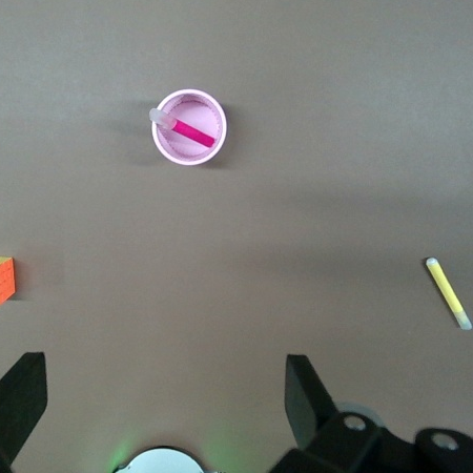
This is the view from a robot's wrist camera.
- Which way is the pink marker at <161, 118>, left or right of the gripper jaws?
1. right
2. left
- 2.
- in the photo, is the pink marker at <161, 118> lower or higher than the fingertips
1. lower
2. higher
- 2.
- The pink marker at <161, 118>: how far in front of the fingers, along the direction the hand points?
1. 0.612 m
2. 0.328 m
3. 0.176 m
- 2.
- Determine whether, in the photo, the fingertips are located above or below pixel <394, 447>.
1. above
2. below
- 1.
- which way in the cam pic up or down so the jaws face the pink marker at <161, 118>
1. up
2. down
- 1.
